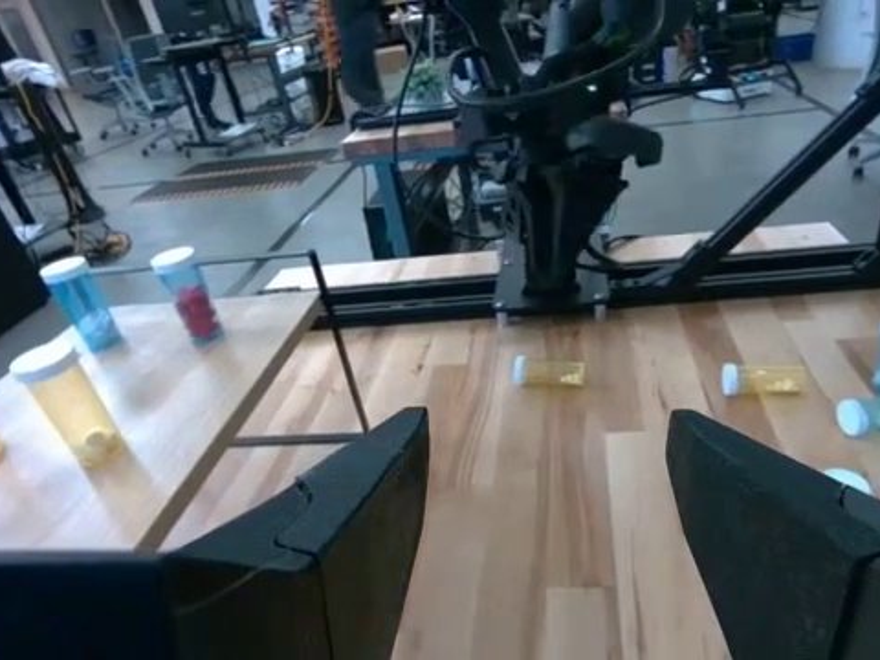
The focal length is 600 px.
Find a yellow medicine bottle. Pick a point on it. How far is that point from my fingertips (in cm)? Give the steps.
Where the fingertips would meet: at (561, 438), depth ≈ 11.0 cm
Yellow medicine bottle: at (48, 367), depth ≈ 27.3 cm
Forward = object depth - fingertip depth = 27.3 - 11.0 = 16.3 cm
Right of the fingertips ≈ -22.3 cm
Down from the fingertips ≈ -0.4 cm
Distance = sqrt(forward^2 + right^2 + down^2) = sqrt(16.3^2 + (-22.3)^2 + (-0.4)^2) = 27.6 cm
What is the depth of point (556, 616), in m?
0.35
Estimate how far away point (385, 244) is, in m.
2.00
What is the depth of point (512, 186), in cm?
60.9
